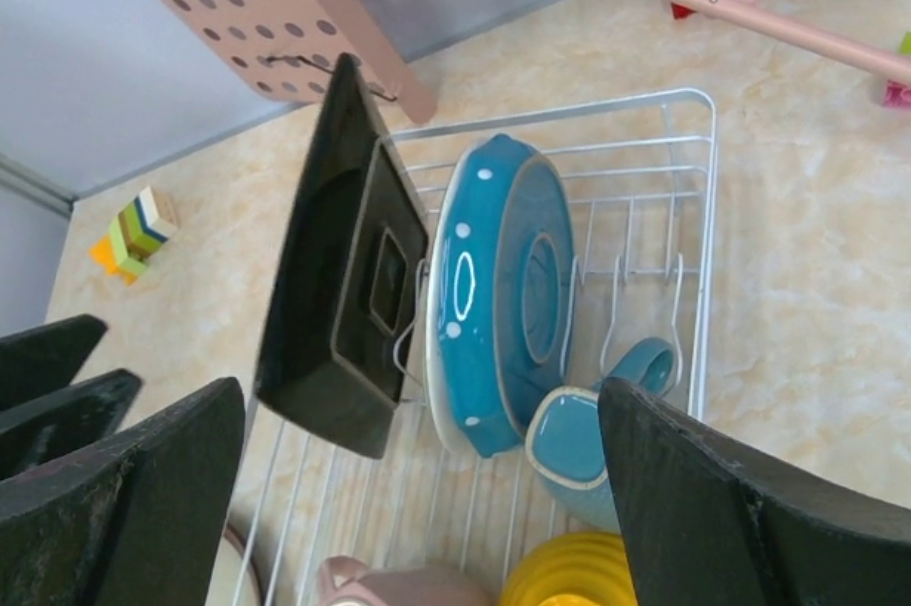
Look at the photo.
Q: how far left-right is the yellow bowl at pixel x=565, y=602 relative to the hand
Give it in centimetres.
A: Roughly 7.4 centimetres right for the yellow bowl at pixel x=565, y=602.
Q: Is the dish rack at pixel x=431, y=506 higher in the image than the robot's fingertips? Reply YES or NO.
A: NO.
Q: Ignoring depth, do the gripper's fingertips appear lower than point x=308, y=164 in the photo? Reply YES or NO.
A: YES.
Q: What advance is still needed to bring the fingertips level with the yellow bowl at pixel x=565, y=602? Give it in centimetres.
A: 1.9 centimetres in the pointing direction.
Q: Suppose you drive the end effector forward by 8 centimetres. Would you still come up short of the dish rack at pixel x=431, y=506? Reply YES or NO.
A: YES
